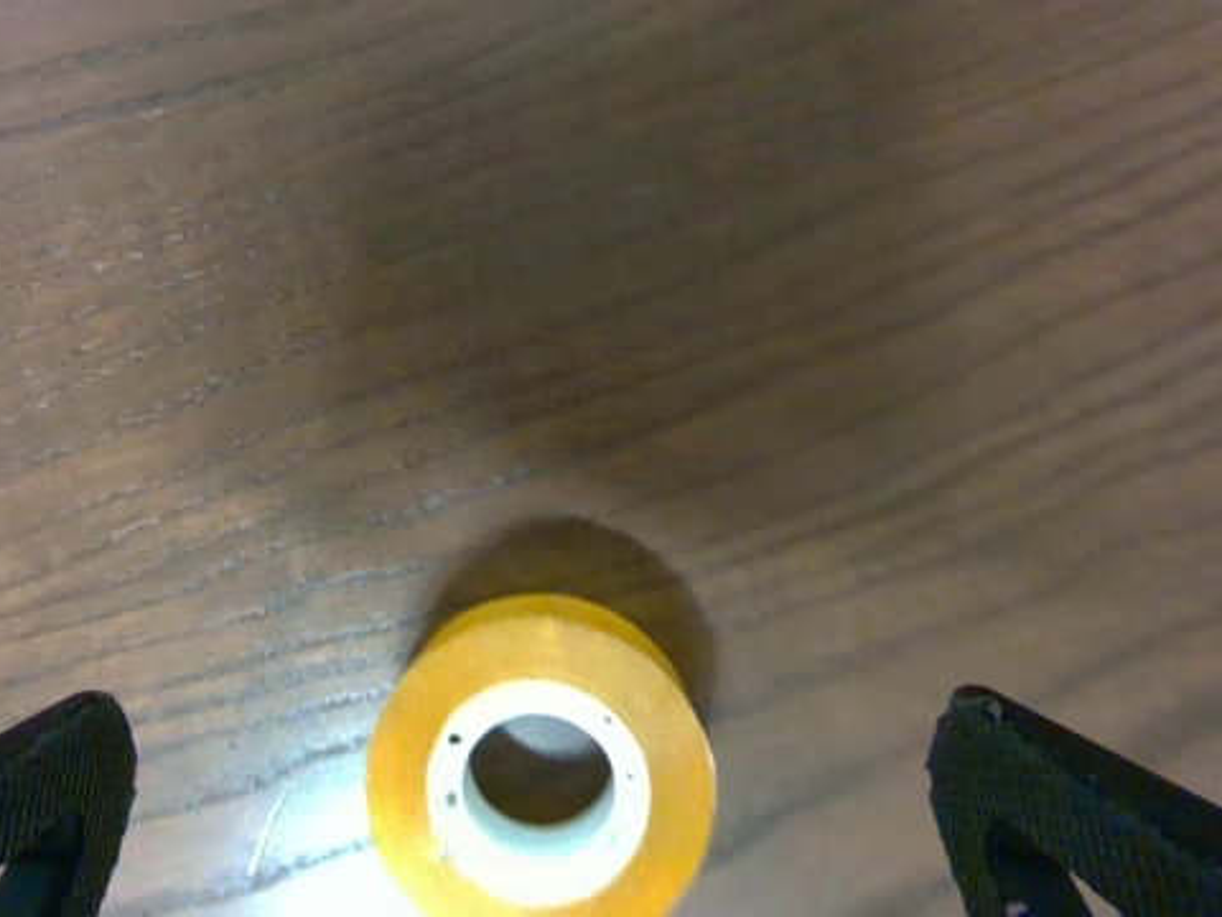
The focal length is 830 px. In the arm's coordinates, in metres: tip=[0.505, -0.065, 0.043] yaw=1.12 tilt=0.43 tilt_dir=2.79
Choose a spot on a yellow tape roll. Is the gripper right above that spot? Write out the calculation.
Yellow tape roll: pixel (538, 658)
Where the gripper would land: (532, 679)
Error right in the image ≈ 0.002 m
Error up in the image ≈ 0.003 m
Image right, in the arm's axes = (cos(yaw), sin(yaw)) = (cos(1.12), sin(1.12)) = (0.436, 0.900)
Image up, in the arm's axes = (-sin(yaw), cos(yaw)) = (-0.900, 0.436)
Move = error right * image right + error up * image up = 0.002 * (0.436, 0.900) + 0.003 * (-0.900, 0.436) = (-0.002, 0.003) m
Target = tip + move = (0.505, -0.065) + (-0.002, 0.003) = (0.503, -0.062) m
Distance to move = sqrt((-0.002)^2 + 0.003^2) = 0.004 m
Lined up (within 0.02 m)? 0.004 < 0.02, so yes
